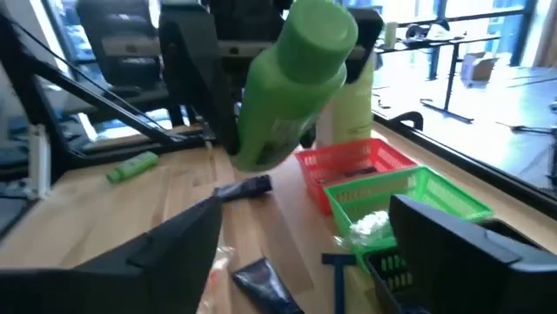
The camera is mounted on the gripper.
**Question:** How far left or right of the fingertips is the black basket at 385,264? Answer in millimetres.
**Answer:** 85 millimetres right

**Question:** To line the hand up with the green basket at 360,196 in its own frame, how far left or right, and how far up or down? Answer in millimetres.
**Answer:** 91 millimetres right, 126 millimetres down

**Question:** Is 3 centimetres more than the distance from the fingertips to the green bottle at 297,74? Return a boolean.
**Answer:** false

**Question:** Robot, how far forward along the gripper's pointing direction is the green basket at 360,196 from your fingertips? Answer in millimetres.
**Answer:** about 236 millimetres

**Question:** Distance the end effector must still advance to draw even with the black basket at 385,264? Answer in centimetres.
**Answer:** about 11.6 centimetres

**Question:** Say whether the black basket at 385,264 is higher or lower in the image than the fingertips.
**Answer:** lower

